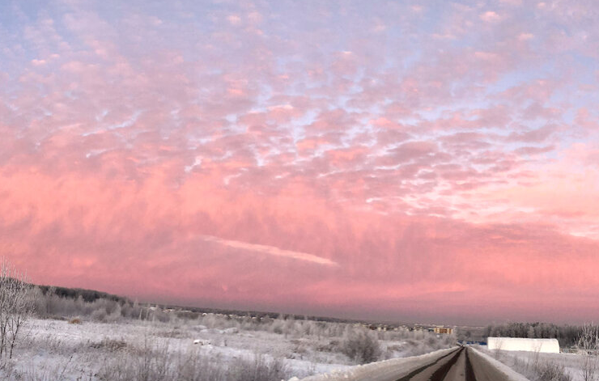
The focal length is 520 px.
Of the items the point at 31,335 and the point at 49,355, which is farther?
the point at 31,335

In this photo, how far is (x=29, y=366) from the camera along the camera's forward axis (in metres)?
18.9

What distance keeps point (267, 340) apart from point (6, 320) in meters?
48.3

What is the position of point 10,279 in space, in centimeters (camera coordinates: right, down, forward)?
(-1163, 357, 2130)

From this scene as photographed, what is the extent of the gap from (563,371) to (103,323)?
5981 centimetres

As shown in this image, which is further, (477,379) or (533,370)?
(533,370)

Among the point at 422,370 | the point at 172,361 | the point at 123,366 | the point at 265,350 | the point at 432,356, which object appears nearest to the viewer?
the point at 123,366

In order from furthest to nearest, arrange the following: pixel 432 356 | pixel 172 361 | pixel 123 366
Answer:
pixel 432 356, pixel 172 361, pixel 123 366

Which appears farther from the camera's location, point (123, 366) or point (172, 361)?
point (172, 361)

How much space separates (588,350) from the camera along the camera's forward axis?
19.4 meters

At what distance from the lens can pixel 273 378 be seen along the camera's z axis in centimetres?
2074

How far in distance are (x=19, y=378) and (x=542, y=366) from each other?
38547 mm

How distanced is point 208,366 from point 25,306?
8.75 meters

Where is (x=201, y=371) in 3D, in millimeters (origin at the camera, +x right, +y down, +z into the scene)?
(-3194, 5927, 17509)

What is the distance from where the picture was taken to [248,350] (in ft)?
145

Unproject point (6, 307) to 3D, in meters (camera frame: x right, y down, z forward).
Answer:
(-11.77, 4.71, 21.39)

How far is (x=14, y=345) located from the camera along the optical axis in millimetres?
24787

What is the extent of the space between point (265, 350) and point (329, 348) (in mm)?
13222

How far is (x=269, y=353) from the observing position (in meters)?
43.1

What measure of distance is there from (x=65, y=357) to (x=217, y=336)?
151 ft

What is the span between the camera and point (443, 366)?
40.4 m

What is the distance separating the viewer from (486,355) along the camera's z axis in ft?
252

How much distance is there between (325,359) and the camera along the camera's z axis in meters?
43.7
